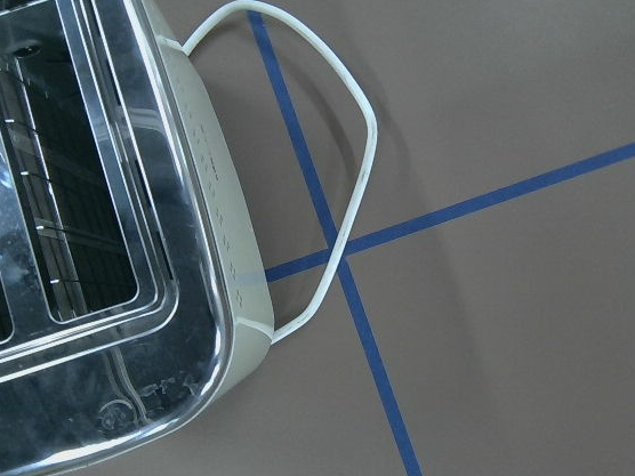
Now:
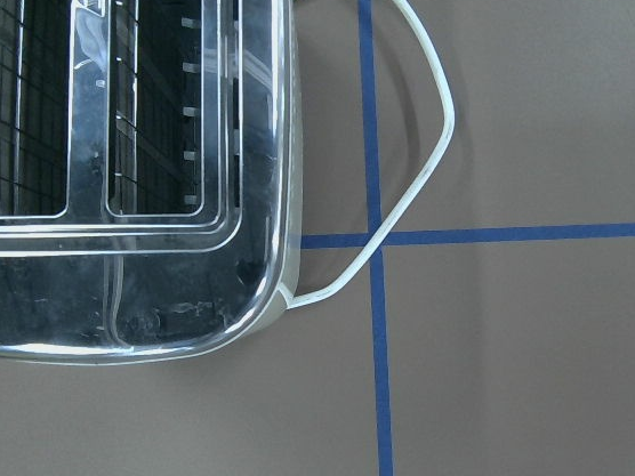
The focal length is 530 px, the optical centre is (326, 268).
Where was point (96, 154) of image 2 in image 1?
[26, 271]
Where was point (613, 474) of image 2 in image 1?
[630, 407]
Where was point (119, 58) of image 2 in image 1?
[25, 172]
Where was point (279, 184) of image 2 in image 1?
[205, 245]
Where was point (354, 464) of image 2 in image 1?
[381, 471]
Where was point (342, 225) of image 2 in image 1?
[301, 248]
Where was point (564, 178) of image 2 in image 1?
[498, 140]
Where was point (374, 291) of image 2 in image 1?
[350, 301]
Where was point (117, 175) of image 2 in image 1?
[54, 282]
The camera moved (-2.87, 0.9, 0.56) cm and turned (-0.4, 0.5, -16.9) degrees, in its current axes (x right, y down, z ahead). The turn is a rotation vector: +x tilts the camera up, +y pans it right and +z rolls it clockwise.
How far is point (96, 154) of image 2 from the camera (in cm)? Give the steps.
Match in image 1: (26, 271)
Lens distortion: small
With the camera's turn undone = (26, 271) rotated by (0.4, -0.5, 16.9) degrees = (32, 179)
Disparity in x = 32 - 96 = -64 px
Pixels from centre = 32 - 326 = -294 px
Depth = (focal length × move right - pixels from centre × move ahead) / disparity = (530 × (-2.87) - (-294) × 0.56) / (-64) = (-1521.1 - (-164.64)) / (-64) = -1356.46 / (-64) = 21.2 cm
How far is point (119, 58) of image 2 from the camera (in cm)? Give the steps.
Match in image 1: (25, 172)
Lens distortion: small
With the camera's turn undone = (25, 172) rotated by (0.4, -0.5, 16.9) degrees = (60, 83)
Disparity in x = 60 - 119 = -59 px
Pixels from centre = 60 - 326 = -266 px
Depth = (focal length × move right - pixels from centre × move ahead) / disparity = (530 × (-2.87) - (-266) × 0.56) / (-59) = (-1521.1 - (-148.96)) / (-59) = -1372.14 / (-59) = 23.3 cm
